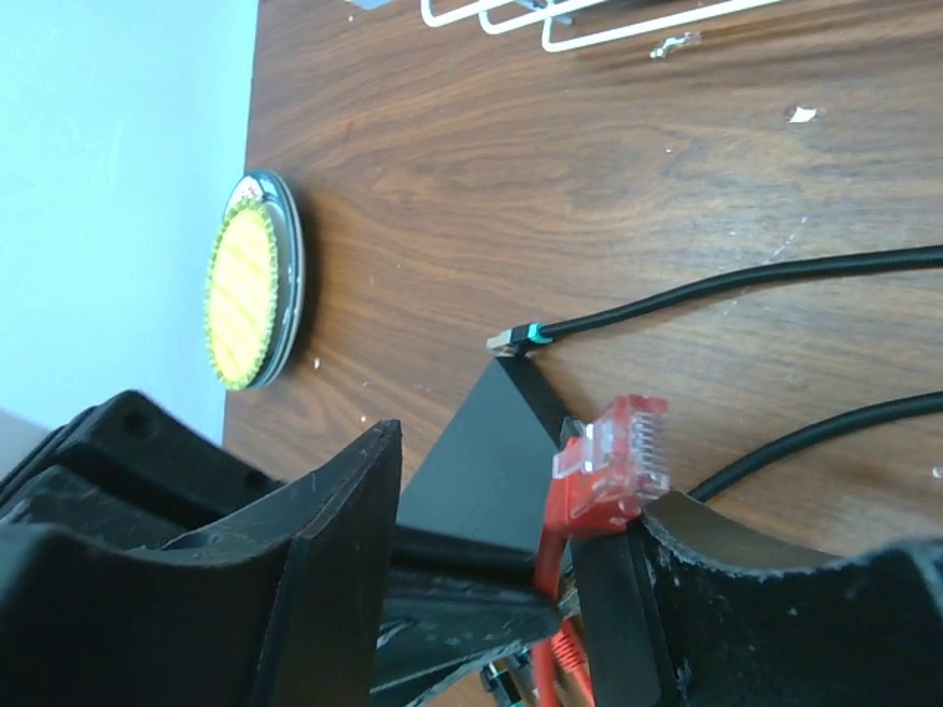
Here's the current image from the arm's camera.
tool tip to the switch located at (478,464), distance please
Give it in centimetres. 15.3
